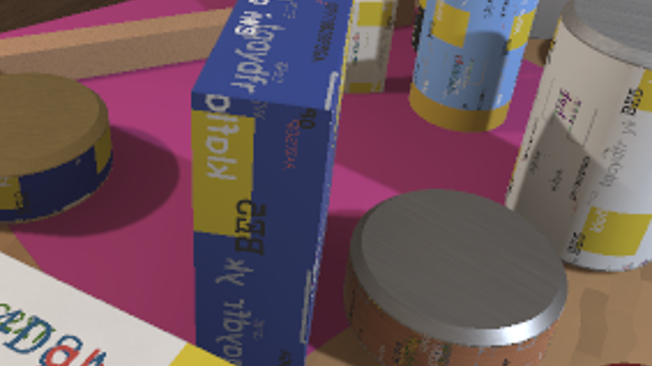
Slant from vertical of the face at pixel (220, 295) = 0°
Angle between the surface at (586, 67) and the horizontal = 90°
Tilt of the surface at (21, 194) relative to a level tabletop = 90°
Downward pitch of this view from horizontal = 38°
